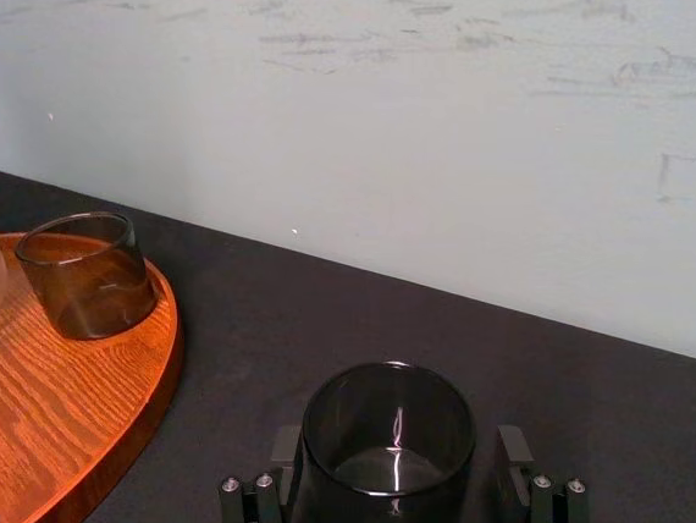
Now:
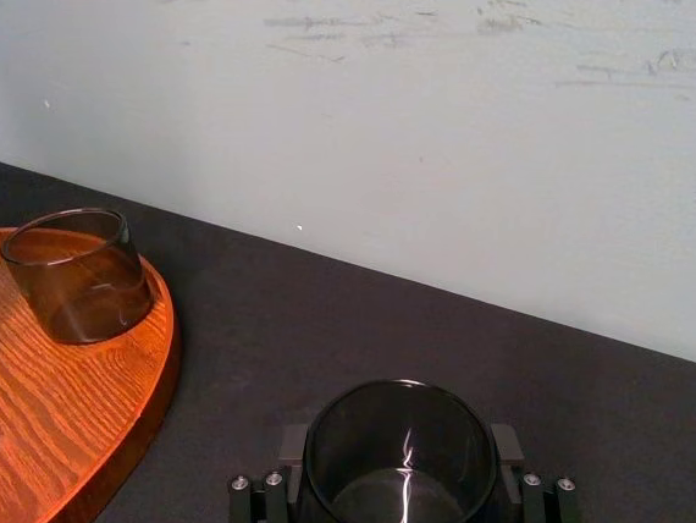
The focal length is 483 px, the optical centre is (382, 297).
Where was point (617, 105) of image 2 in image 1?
[585, 113]
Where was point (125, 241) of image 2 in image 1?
[131, 243]
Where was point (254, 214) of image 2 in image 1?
[251, 219]
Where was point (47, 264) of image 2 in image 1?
[57, 263]
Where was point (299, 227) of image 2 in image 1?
[295, 231]
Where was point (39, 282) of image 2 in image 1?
[50, 281]
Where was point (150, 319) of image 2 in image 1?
[154, 316]
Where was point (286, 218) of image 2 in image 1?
[281, 222]
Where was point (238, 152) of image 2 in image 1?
[236, 160]
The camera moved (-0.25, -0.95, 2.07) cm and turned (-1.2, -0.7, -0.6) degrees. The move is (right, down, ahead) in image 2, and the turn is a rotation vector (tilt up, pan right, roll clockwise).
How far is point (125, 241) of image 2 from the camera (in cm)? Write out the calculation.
Same point in image 1: (131, 243)
Lens distortion: small
Without the rotation = (131, 243) rotated by (1.2, 0.7, 0.6) degrees = (138, 231)
Disparity in x = 138 - 125 = 13 px
Pixels from centre = 138 - 382 = -244 px
Depth = (focal length × move right - pixels from centre × move ahead) / disparity = (483 × (-0.25) - (-244) × 2.07) / 13 = (-120.75 - (-505.08)) / 13 = 384.33 / 13 = 29.6 cm
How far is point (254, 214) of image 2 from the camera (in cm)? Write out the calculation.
Same point in image 1: (251, 219)
Lens distortion: small
Without the rotation = (251, 219) rotated by (1.2, 0.7, 0.6) degrees = (258, 208)
Disparity in y = 208 - 214 = -6 px, too small to triangulate
Estimated depth ≈ 41.7 cm
